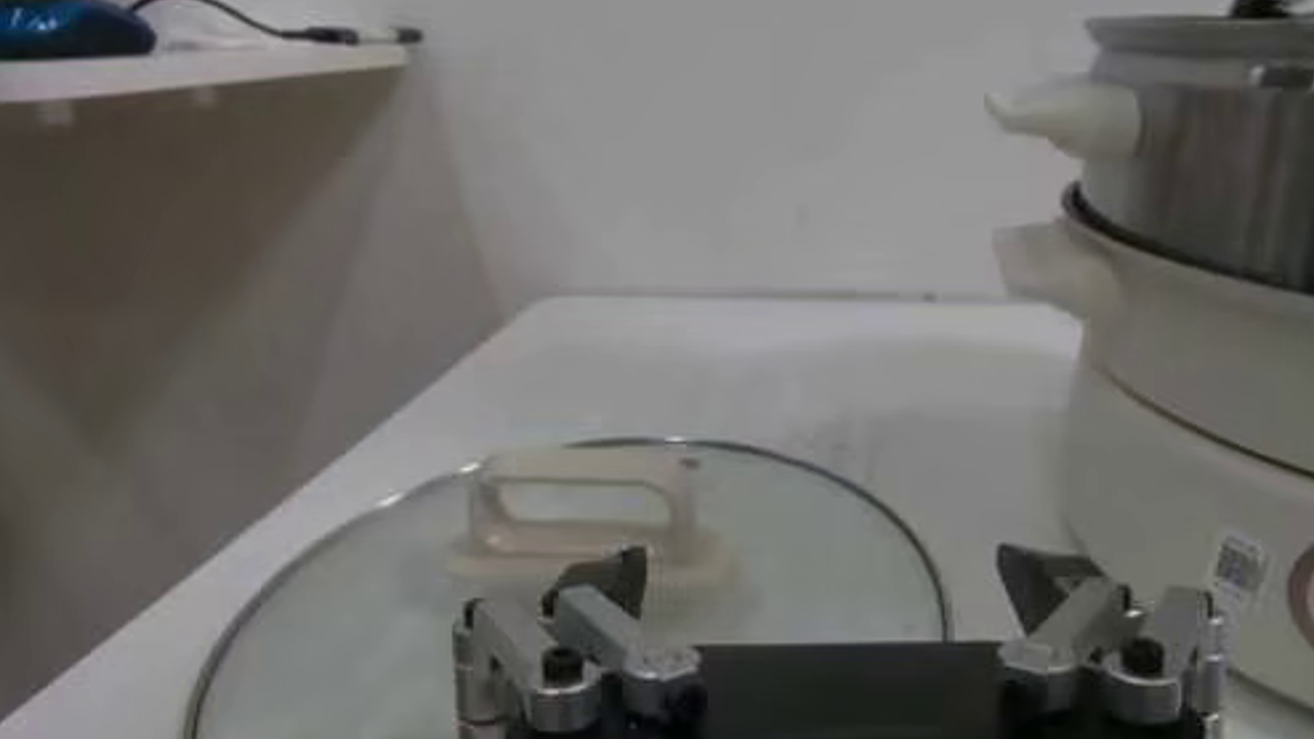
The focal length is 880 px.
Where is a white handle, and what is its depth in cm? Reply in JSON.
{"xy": [1081, 112], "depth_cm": 30.6}
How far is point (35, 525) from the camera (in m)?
0.93
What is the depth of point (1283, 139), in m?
0.25
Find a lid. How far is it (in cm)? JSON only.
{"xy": [791, 564], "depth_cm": 38.2}
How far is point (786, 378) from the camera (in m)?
0.58
